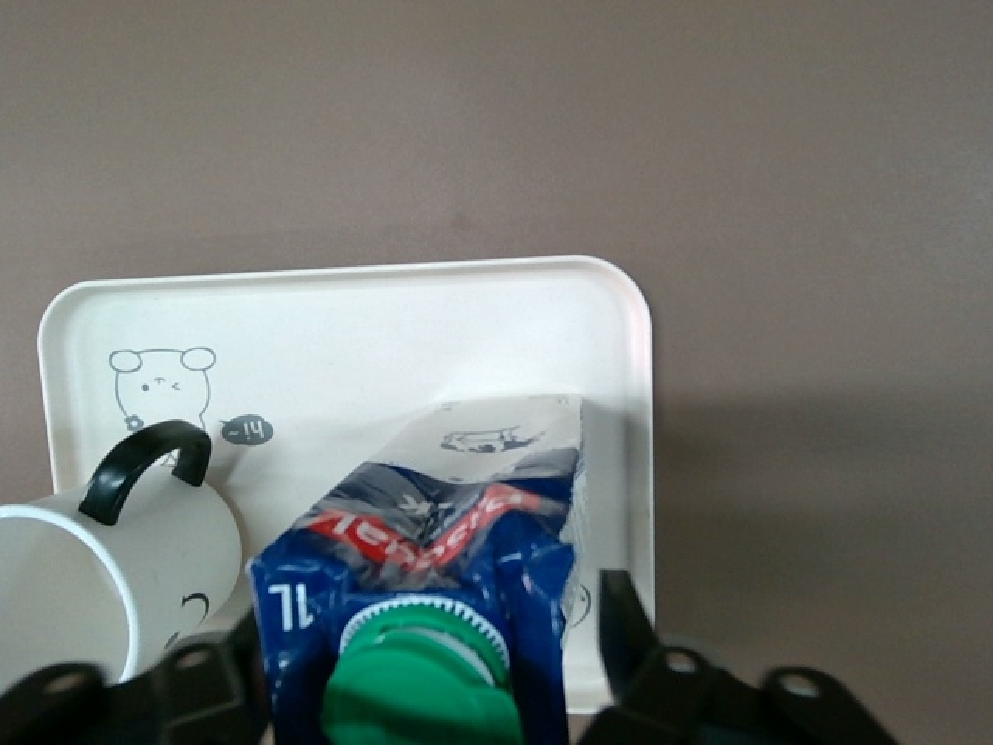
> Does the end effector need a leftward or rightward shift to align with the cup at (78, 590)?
left
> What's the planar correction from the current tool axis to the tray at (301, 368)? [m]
left by 0.088 m, then up by 0.046 m
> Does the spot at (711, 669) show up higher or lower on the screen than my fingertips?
lower
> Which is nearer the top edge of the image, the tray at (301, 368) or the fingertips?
the tray at (301, 368)
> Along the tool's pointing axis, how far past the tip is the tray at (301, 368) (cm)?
about 14.6 cm
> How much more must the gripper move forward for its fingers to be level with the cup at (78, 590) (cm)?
about 12.5 cm
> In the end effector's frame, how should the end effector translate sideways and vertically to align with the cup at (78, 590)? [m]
left by 0.196 m, then down by 0.061 m
